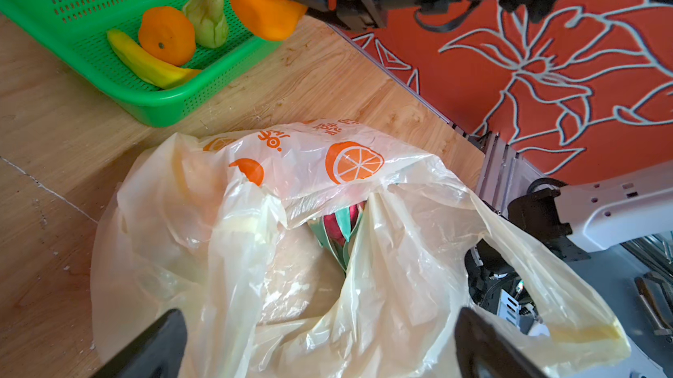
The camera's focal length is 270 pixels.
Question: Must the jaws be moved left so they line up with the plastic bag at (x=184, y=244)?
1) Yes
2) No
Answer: 1) Yes

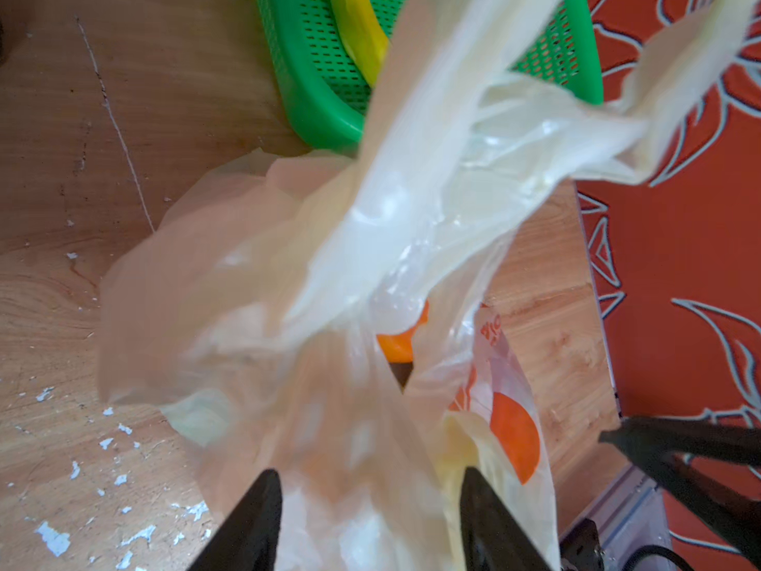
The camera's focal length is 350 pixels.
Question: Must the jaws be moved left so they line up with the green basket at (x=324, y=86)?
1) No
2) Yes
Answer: 2) Yes

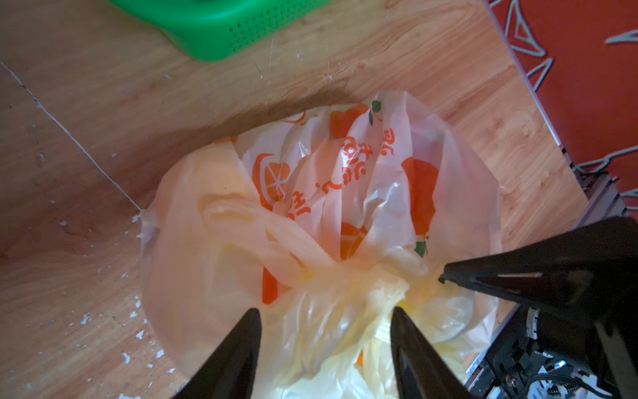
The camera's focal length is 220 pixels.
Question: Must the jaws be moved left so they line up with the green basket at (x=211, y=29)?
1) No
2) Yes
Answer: 2) Yes

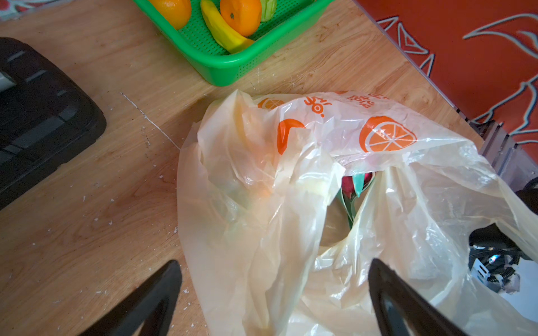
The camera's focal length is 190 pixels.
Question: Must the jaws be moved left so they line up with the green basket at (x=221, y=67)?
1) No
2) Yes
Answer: 2) Yes

